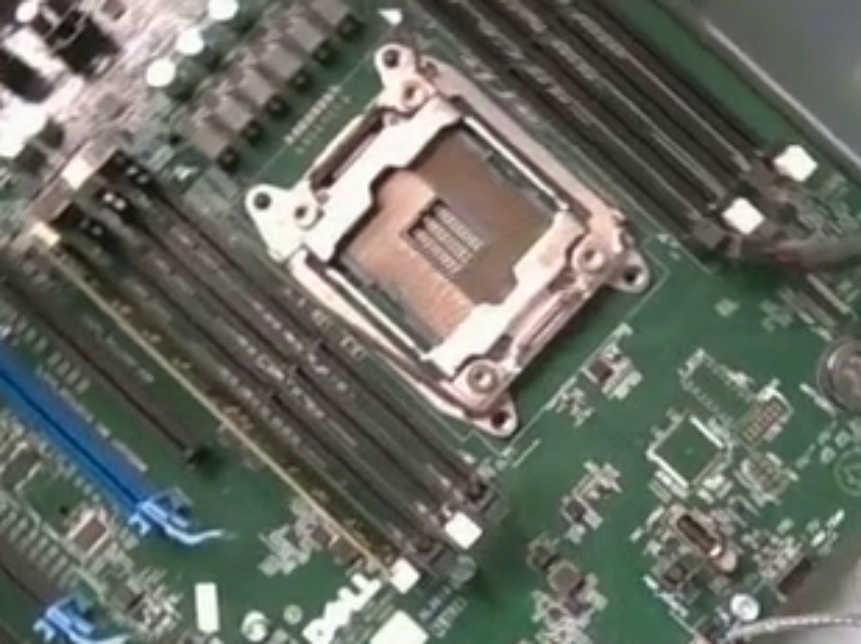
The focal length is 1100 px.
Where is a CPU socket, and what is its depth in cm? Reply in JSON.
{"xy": [444, 232], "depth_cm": 31.6}
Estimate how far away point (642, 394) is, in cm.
31.5
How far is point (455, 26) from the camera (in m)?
0.315
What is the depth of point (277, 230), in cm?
31.8
